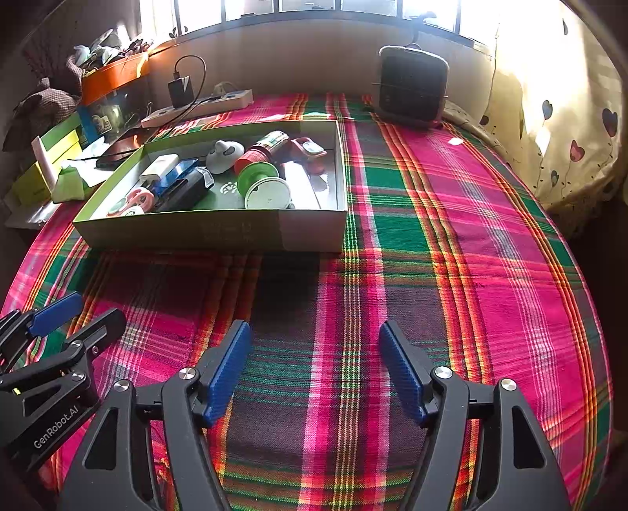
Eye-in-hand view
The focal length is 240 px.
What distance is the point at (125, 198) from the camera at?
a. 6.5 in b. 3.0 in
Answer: a.
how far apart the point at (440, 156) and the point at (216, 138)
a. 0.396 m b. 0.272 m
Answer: b.
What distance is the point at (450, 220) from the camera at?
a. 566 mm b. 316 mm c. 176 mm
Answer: c.
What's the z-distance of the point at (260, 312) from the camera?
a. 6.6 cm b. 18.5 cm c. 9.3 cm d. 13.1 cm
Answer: d.
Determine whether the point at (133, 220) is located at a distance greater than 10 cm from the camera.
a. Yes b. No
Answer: a.
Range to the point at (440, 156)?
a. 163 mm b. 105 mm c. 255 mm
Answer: c.
